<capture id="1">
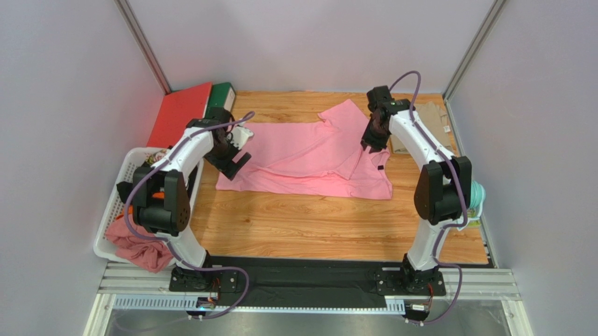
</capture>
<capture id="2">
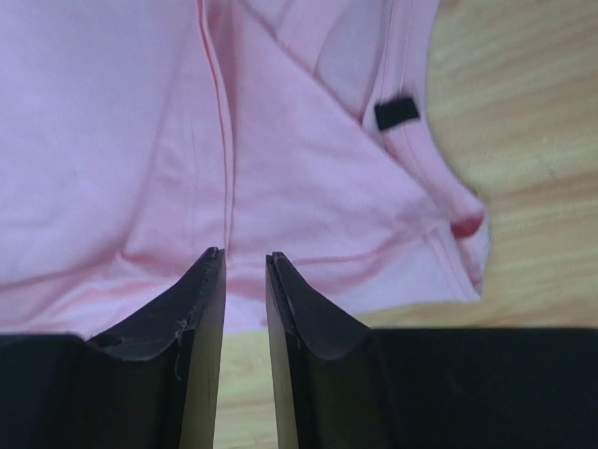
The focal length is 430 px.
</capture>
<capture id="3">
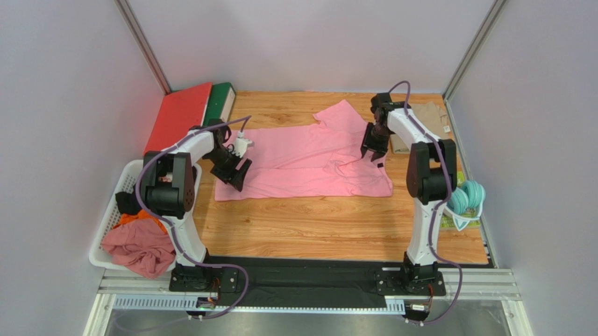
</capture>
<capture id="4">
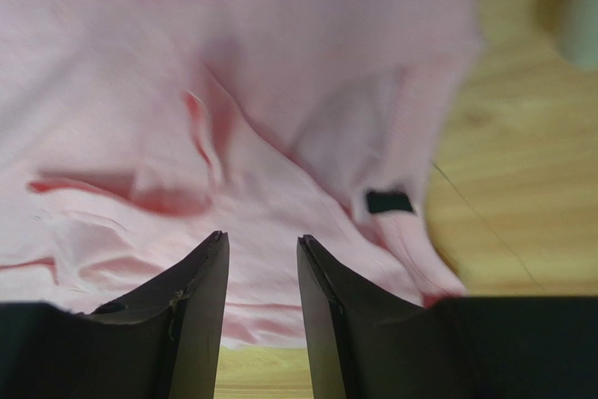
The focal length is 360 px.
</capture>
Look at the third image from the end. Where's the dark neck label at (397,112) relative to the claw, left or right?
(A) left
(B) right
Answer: B
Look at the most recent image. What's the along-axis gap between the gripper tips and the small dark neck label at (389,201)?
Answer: 2.3 centimetres
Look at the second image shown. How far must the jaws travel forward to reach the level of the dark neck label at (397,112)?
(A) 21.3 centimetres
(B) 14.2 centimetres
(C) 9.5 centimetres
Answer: C
